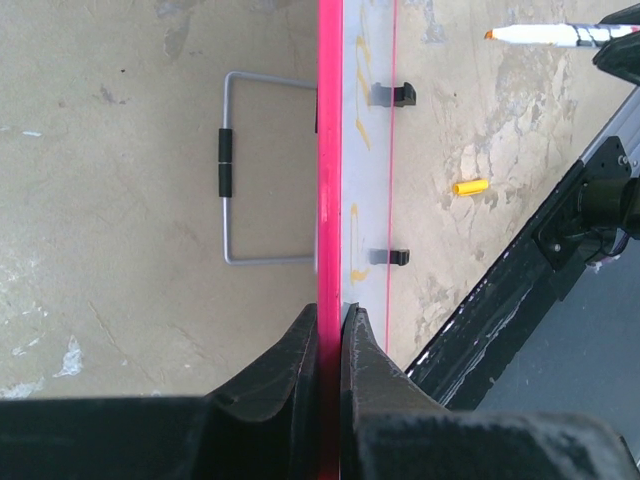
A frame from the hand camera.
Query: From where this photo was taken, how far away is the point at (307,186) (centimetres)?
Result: 38.1 cm
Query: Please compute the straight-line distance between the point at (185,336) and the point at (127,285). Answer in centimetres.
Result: 6.0 cm
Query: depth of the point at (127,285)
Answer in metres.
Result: 0.332 m
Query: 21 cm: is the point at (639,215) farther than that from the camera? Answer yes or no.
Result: yes
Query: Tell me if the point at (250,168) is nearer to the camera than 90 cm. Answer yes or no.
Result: yes
